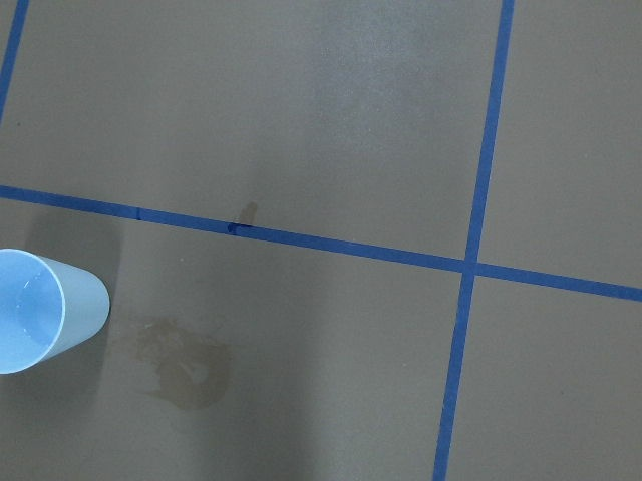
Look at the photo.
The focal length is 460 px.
width (the damp stain at (191, 363)) - 5.6 cm
the damp stain at (191, 363) length - 7.9 cm
